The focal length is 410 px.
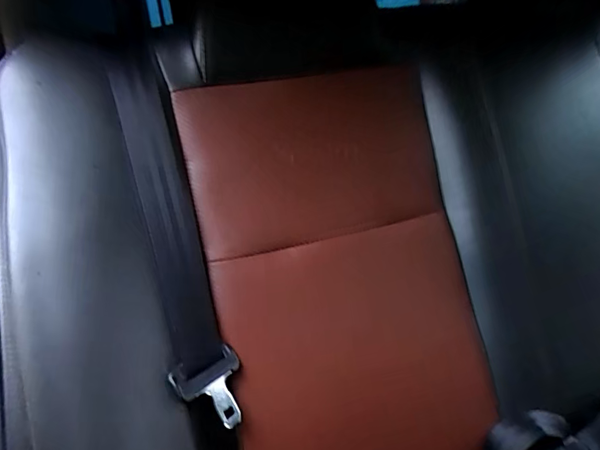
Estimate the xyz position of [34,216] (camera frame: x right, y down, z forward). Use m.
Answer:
(-0.245, -0.008, 0.375)

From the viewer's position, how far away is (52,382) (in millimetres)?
351

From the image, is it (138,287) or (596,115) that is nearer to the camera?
(138,287)

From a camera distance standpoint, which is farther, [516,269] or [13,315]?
[516,269]

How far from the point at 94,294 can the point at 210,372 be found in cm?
13.4

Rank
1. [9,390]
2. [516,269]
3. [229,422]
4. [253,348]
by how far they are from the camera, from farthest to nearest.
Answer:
1. [516,269]
2. [253,348]
3. [229,422]
4. [9,390]

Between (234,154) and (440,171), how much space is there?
0.885 feet

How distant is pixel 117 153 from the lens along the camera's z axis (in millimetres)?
402

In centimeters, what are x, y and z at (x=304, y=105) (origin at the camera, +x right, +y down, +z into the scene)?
(0.6, -14.7, 49.9)

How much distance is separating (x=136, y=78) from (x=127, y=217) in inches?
6.52

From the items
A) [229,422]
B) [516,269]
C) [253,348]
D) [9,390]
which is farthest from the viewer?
[516,269]

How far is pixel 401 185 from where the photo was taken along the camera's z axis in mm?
564

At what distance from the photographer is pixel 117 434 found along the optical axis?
14.01 inches

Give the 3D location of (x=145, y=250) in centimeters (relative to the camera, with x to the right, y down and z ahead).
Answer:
(-15.6, 2.6, 40.8)

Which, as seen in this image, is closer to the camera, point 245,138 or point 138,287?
point 138,287

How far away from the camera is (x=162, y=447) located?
363 millimetres

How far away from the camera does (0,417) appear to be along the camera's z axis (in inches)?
13.48

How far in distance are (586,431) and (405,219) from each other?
1.078ft

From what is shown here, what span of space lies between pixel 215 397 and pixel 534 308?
444mm

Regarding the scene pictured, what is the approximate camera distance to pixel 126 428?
14.10 inches

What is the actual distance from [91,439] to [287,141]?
36.2 cm

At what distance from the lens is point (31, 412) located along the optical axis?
0.345 meters

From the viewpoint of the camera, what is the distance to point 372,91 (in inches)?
21.40
